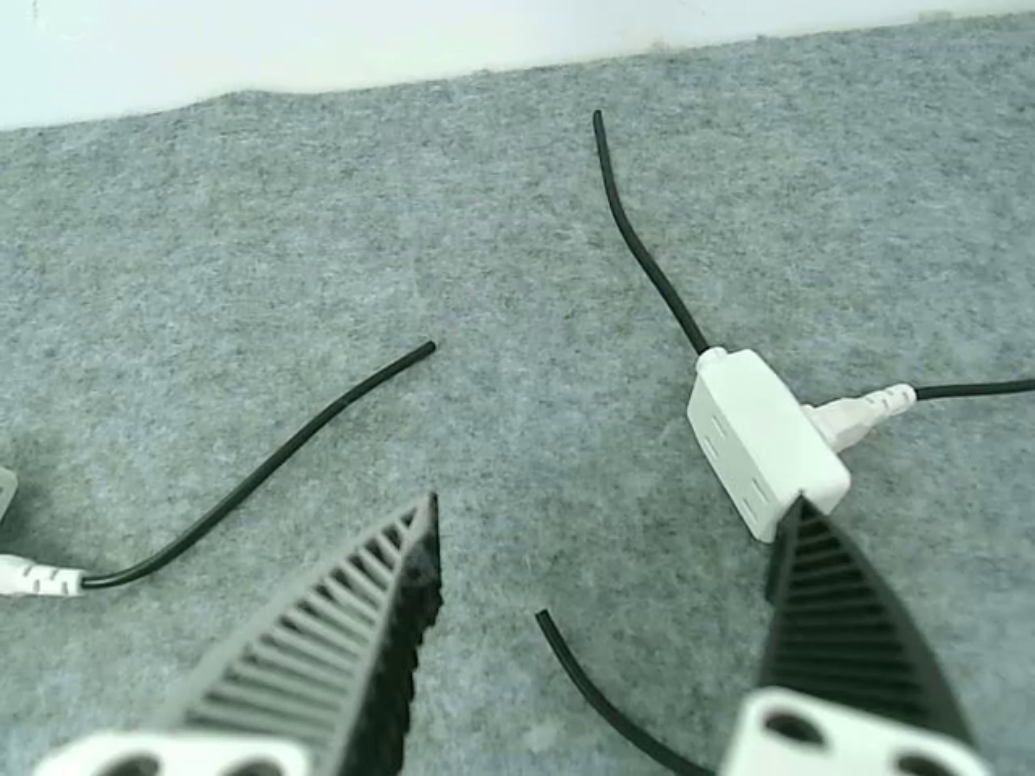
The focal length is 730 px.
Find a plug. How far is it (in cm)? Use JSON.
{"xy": [770, 456], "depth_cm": 19.0}
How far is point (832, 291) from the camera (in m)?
0.250
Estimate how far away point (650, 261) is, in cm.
26.0
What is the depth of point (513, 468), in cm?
22.5
